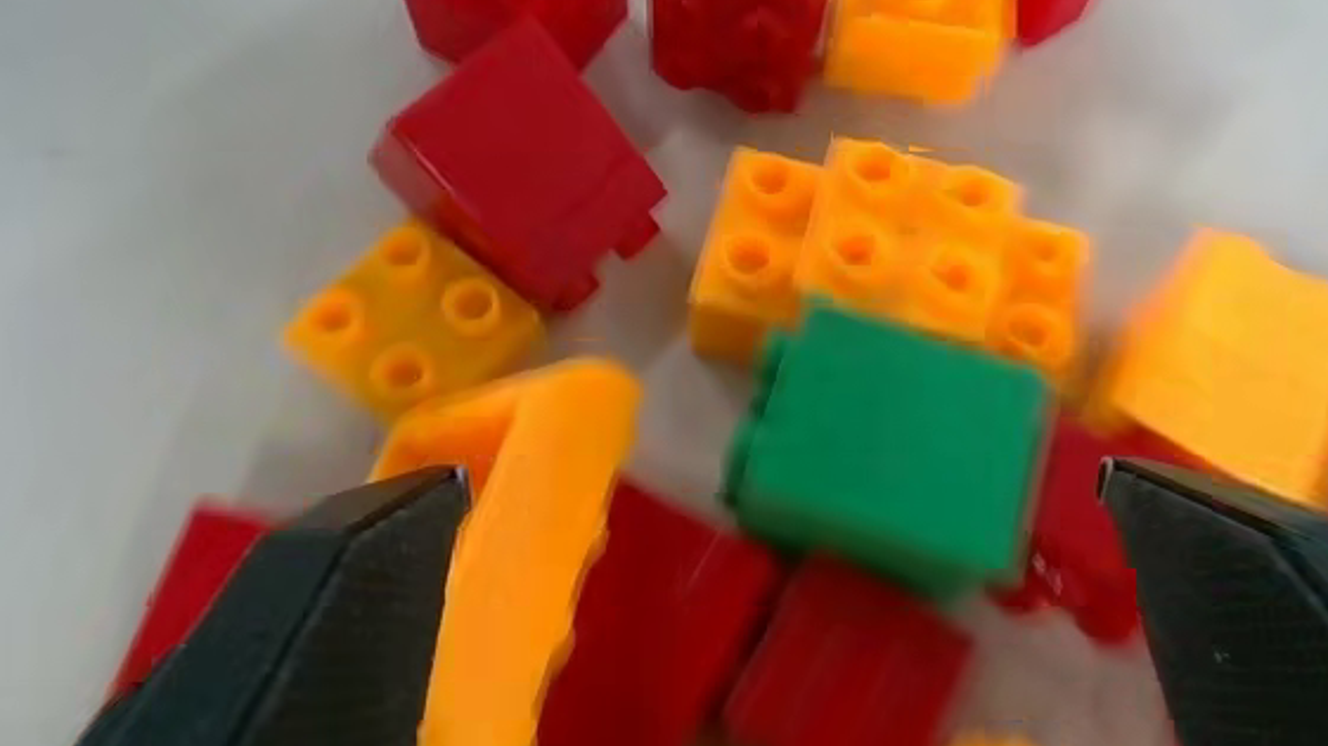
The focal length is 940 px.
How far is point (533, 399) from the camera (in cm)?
12.2
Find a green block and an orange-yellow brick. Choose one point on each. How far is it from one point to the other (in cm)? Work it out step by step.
Green block: at (886, 451), depth: about 13.0 cm
Orange-yellow brick: at (417, 323), depth: about 15.3 cm
Offset across the image: about 7.6 cm
Depth offset = 15.3 - 13.0 = 2.3 cm
Straight-line distance = sqrt(offset across the image^2 + depth offset^2) = sqrt(7.6^2 + 2.3^2) = 7.9 cm
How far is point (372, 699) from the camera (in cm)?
7.5
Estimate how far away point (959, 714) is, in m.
0.145
